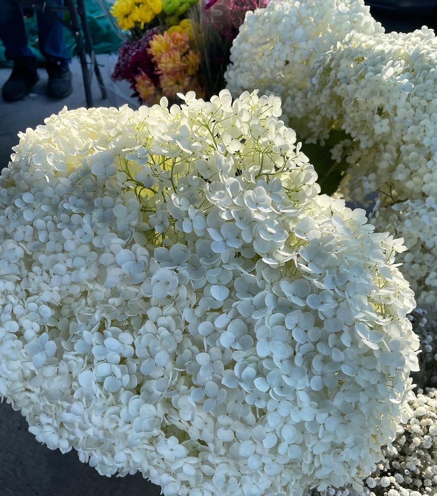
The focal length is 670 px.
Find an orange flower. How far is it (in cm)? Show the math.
Location: (175, 83)
Opposite edges: (160, 87), (191, 78)
Apparent size = √((191 − 160)² + (87 − 78)²) = 32 px
True size ≈ 7.8 cm
Depth = focal length × true size ÷ apparent size = 670 × 7.8 ÷ 32 = 163.3 cm
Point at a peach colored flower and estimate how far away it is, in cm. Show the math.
Location: (147, 89)
Opposite edges: (138, 75), (155, 102)
Apparent size = √((155 − 138)² + (102 − 75)²) = 32 px
True size ≈ 8.4 cm
Depth = focal length × true size ÷ apparent size = 670 × 8.4 ÷ 32 = 175.9 cm
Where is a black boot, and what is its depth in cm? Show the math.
Location: (59, 79)
Opposite edges: (58, 61), (59, 98)
Apparent size = √((59 − 58)² + (98 − 61)²) = 37 px
True size ≈ 16.6 cm
Depth = focal length × true size ÷ apparent size = 670 × 16.6 ÷ 37 = 300.6 cm
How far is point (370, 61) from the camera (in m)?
1.35
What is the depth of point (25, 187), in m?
1.13
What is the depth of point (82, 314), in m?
1.07
